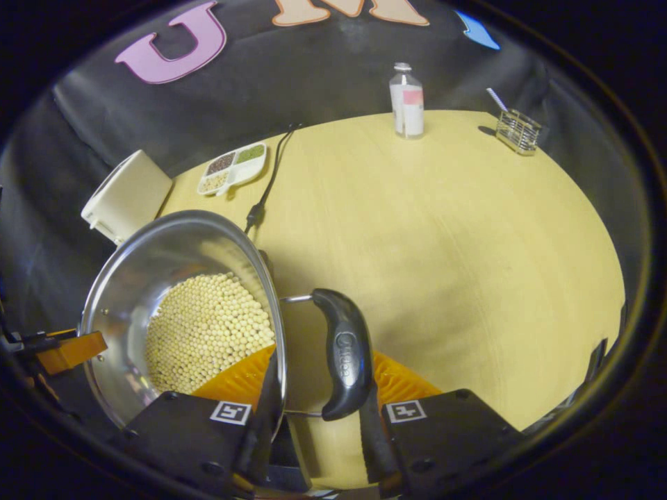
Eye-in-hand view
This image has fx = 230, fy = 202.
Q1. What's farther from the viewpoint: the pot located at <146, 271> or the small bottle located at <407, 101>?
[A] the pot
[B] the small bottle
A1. [B]

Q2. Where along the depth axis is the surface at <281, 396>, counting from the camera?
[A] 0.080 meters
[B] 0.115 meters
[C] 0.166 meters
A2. [A]

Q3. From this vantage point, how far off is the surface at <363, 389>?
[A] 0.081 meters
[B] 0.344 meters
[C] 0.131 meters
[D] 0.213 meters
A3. [A]

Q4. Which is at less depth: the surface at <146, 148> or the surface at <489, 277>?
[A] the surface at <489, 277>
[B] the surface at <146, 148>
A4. [A]

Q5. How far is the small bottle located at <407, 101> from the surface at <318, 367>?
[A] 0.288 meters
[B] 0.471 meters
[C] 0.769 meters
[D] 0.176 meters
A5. [B]

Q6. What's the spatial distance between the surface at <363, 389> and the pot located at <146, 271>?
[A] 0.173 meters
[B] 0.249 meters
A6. [B]

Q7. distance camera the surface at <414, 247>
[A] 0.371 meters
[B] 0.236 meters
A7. [B]

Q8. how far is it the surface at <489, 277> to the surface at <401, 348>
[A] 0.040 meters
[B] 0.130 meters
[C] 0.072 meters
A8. [B]

